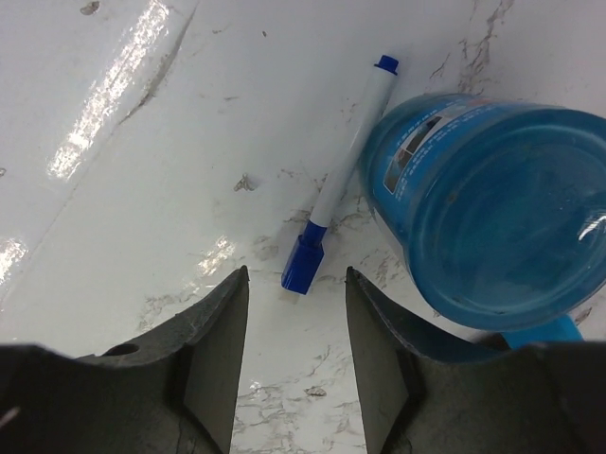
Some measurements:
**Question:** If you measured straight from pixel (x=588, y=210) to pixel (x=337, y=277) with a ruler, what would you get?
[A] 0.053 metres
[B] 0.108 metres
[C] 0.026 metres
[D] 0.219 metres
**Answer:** [B] 0.108 metres

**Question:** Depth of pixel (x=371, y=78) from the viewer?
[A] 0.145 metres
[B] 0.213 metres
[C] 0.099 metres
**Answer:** [A] 0.145 metres

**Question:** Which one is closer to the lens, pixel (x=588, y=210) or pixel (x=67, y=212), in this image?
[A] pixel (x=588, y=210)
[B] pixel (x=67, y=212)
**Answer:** [A] pixel (x=588, y=210)

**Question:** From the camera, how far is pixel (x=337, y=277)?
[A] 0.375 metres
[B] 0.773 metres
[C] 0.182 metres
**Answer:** [C] 0.182 metres

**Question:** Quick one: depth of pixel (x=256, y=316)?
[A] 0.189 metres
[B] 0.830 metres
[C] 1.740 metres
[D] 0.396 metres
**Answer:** [A] 0.189 metres

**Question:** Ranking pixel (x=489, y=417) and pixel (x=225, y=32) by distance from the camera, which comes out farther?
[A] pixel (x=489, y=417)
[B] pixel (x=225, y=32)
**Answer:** [B] pixel (x=225, y=32)

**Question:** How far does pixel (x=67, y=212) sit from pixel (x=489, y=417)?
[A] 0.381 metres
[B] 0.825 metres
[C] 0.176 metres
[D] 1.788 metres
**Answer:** [C] 0.176 metres

